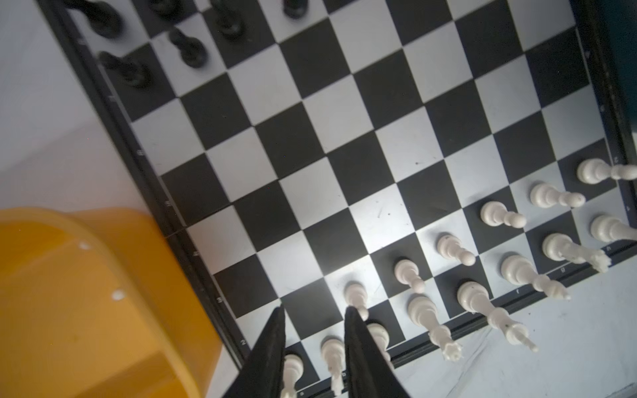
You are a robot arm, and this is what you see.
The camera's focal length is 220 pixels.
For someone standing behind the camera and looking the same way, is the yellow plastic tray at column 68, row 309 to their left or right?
Left

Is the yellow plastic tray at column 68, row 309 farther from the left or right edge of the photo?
Right

